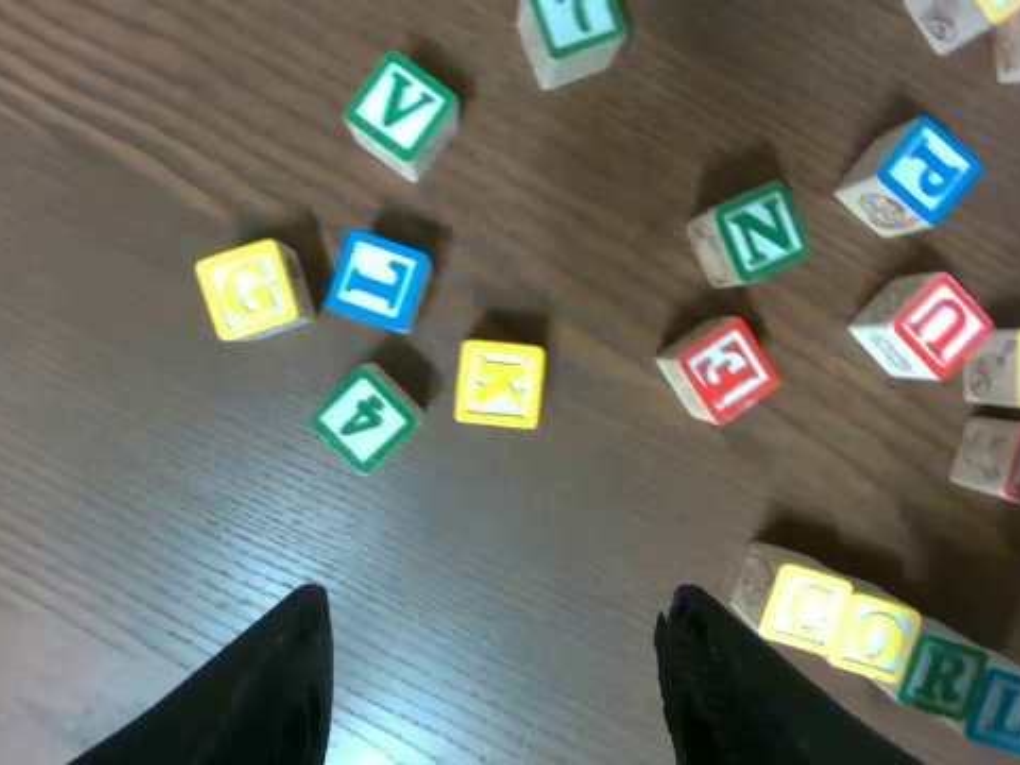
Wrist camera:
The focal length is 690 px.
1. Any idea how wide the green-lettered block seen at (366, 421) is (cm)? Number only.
3.2
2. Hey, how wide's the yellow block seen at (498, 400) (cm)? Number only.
3.1
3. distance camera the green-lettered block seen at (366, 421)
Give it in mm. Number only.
251
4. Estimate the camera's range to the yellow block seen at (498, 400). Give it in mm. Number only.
252
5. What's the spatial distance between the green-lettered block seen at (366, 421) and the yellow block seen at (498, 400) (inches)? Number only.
1.9
